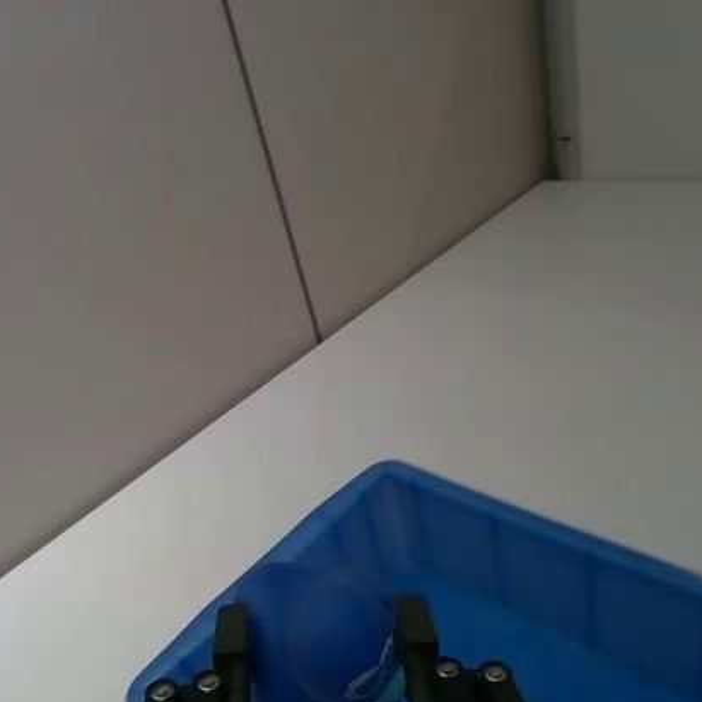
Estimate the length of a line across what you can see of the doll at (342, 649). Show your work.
Actual size ~ 3.2 cm
Opposite edges: (257, 658), (393, 644)
Size in the image = sqrt((393 - 257)**2 + (658 - 644)**2) = 137 px
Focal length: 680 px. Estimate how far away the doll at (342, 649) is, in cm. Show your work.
Distance from the camera = focal length * actual size / size in the image = 680 * 3.2 / 137 = 15.9 cm
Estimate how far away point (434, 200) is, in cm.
69.0
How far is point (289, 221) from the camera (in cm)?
56.8
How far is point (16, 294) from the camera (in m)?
0.424
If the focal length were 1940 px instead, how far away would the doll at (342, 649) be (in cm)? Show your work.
Distance from the camera = focal length * actual size / size in the image = 1940 * 3.2 / 137 = 45.3 cm
